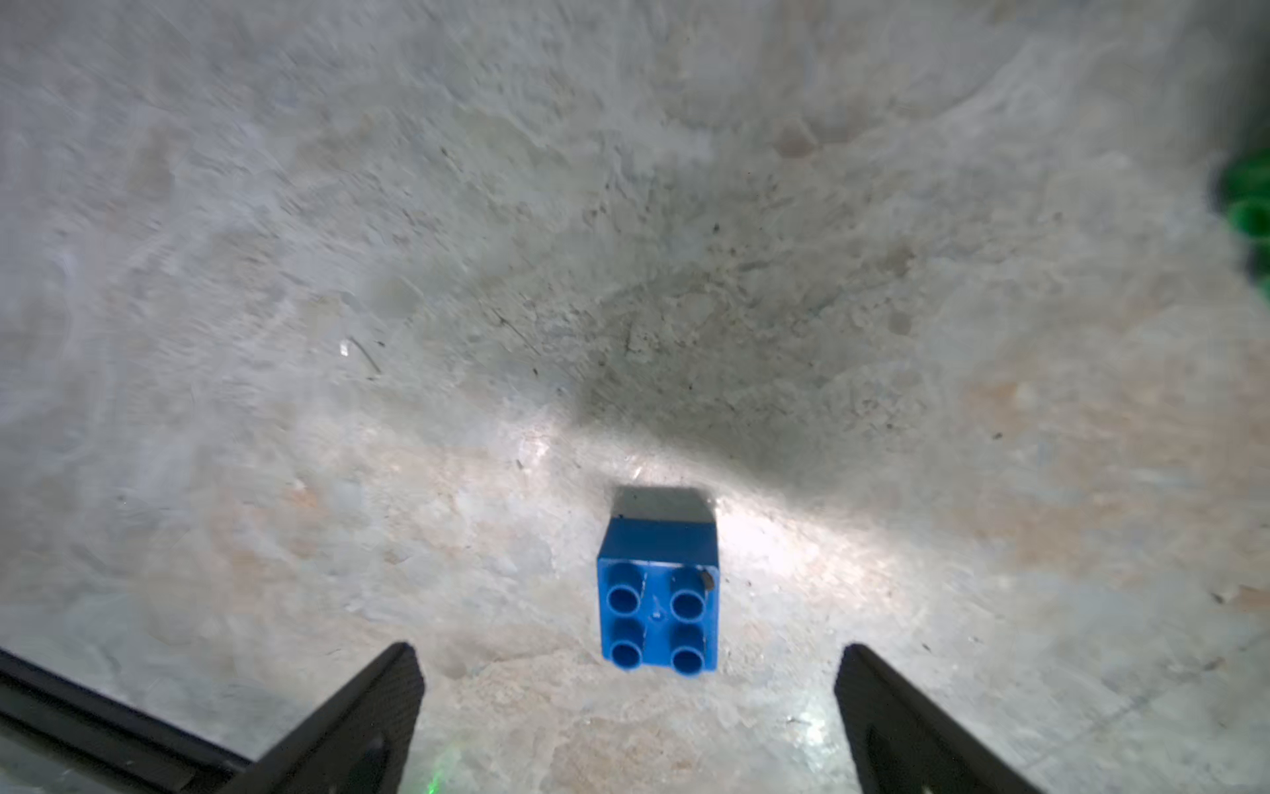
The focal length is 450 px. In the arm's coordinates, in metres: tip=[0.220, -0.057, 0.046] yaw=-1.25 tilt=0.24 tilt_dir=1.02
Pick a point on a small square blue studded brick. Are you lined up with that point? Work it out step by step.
Small square blue studded brick: at (659, 606)
Spot straight below the gripper: (638, 600)
Offset right in the picture ≈ 0.005 m
Offset up in the picture ≈ -0.004 m
Picture right, in the arm's axes = (cos(yaw), sin(yaw)) = (cos(-1.25), sin(-1.25)) = (0.315, -0.949)
Picture up, in the arm's axes = (-sin(yaw), cos(yaw)) = (0.949, 0.315)
Move = offset right × picture right + offset up × picture up = 0.005 × (0.315, -0.949) + (-0.004) × (0.949, 0.315) = (-0.002, -0.006) m
Goal = tip + move = (0.220, -0.057) + (-0.002, -0.006) = (0.218, -0.063) m
Length of the move = √((-0.002)² + (-0.006)²) = 0.006 m
Lined up (within 0.02 m)? 0.006 < 0.02, so yes
